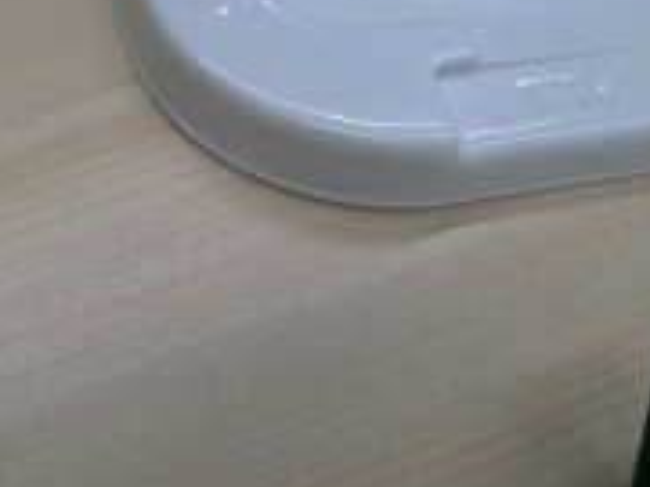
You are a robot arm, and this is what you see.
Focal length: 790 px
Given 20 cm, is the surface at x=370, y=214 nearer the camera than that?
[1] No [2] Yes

2

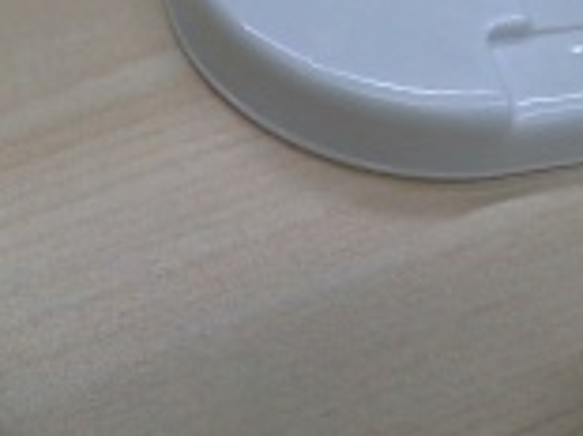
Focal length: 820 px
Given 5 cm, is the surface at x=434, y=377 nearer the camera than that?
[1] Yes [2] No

2

